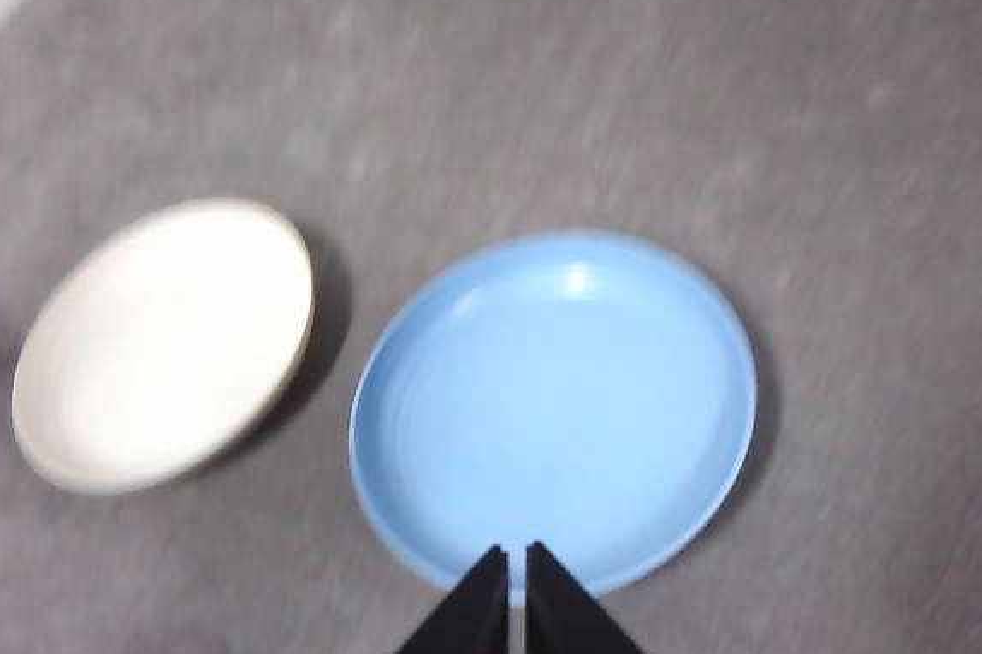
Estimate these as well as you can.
**how far the blue plate located at (555, 396) from gripper fingers**
about 28.0 cm

**How far forward, along the gripper's axis, is the white plate located at (166, 343) from the tips of the jaws?**
about 35.9 cm

**The white plate located at (166, 343): left or right of the hand?**
left

